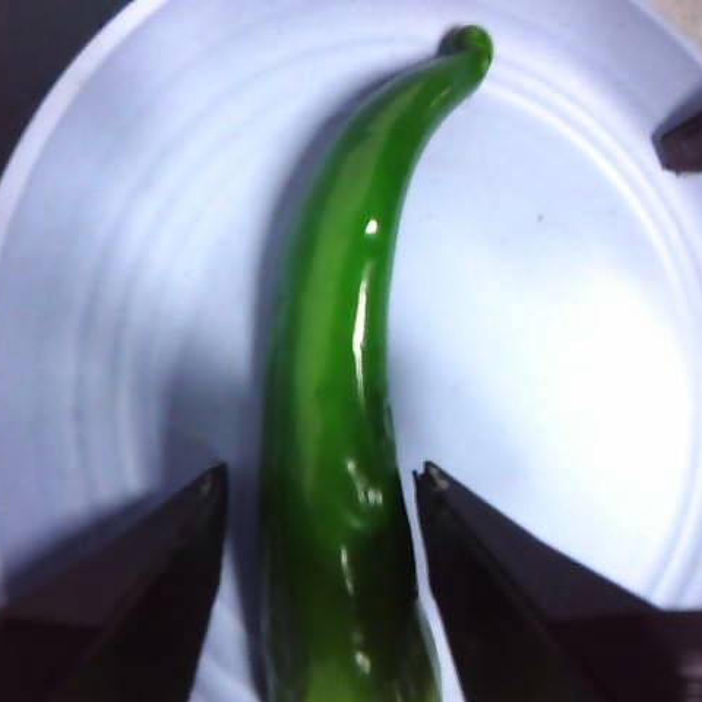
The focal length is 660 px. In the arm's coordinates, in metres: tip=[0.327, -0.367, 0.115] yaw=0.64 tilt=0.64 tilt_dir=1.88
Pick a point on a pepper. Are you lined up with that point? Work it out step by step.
Pepper: pixel (344, 632)
Where the gripper would land, going straight down: (323, 486)
Error right in the image: about 0.001 m
Error up in the image: about -0.026 m
Image right, in the arm's axes = (cos(yaw), sin(yaw)) = (cos(0.64), sin(0.64)) = (0.802, 0.597)
Image up, in the arm's axes = (-sin(yaw), cos(yaw)) = (-0.597, 0.802)
Move = error right * image right + error up * image up = 0.001 * (0.802, 0.597) + (-0.026) * (-0.597, 0.802) = (0.016, -0.020) m
New position = tip + move = (0.327, -0.367) + (0.016, -0.020) = (0.343, -0.387) m
Distance to move = sqrt(0.016^2 + (-0.020)^2) = 0.026 m
Lined up (within 0.02 m)? 0.026 >= 0.02, so no
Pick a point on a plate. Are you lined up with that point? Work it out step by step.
Plate: pixel (587, 321)
Where the gripper would land, going straight down: (323, 486)
Error right in the image: about 0.079 m
Error up in the image: about 0.046 m
Image right, in the arm's axes = (cos(yaw), sin(yaw)) = (cos(0.64), sin(0.64)) = (0.802, 0.597)
Image up, in the arm's axes = (-sin(yaw), cos(yaw)) = (-0.597, 0.802)
Move = error right * image right + error up * image up = 0.079 * (0.802, 0.597) + 0.046 * (-0.597, 0.802) = (0.036, 0.084) m
New position = tip + move = (0.327, -0.367) + (0.036, 0.084) = (0.363, -0.283) m
Distance to move = sqrt(0.036^2 + 0.084^2) = 0.091 m
Lined up (within 0.02 m)? 0.091 >= 0.02, so no
